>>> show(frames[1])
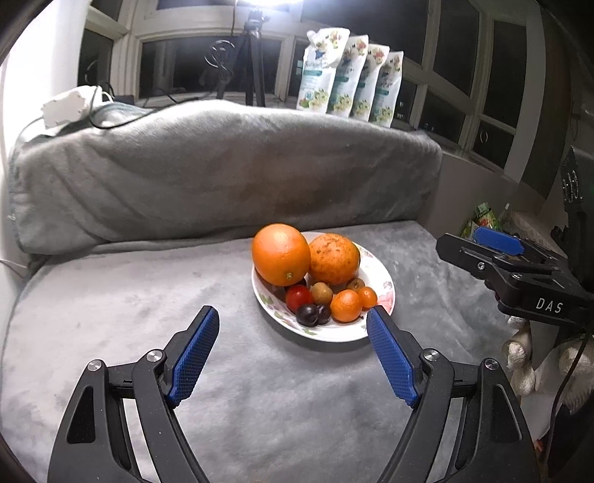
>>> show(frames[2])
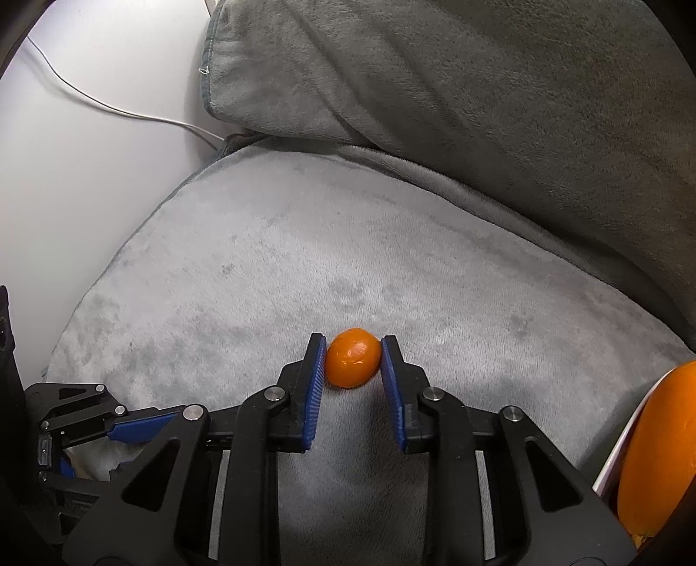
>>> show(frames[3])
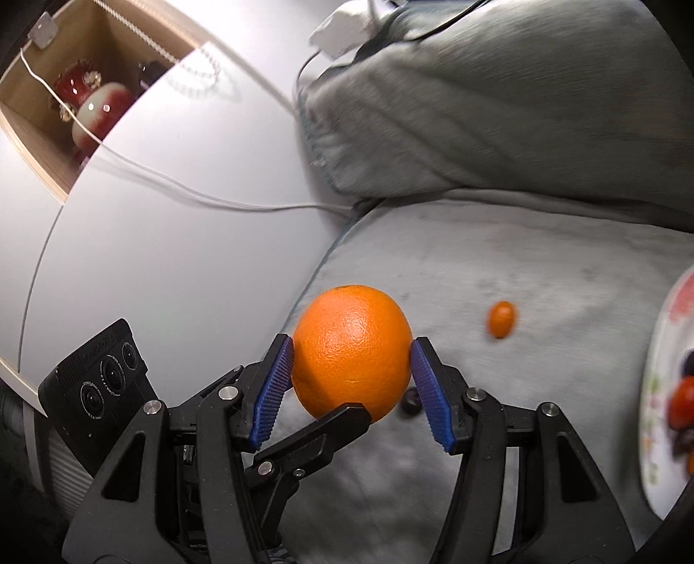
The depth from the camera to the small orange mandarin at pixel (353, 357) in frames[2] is 0.111 m.
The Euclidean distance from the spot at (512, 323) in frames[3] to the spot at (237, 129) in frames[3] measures 0.396 m.
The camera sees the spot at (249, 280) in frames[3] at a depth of 0.367 m.
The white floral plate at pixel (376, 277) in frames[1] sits 0.296 m from the camera.
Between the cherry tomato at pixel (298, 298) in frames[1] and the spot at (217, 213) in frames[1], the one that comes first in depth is the cherry tomato at pixel (298, 298) in frames[1].
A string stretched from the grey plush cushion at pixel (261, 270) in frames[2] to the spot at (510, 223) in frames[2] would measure 0.167 m.
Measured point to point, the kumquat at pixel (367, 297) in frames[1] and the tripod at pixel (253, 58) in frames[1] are 0.413 m apart.
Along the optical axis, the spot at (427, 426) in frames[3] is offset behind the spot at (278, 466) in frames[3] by 0.101 m.
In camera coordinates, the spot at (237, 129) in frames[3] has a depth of 0.313 m.
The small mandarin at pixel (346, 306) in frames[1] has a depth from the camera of 0.239 m.
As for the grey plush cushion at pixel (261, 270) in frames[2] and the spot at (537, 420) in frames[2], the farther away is the grey plush cushion at pixel (261, 270) in frames[2].
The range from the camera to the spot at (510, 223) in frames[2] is 0.153 m.
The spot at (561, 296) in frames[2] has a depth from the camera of 0.119 m.
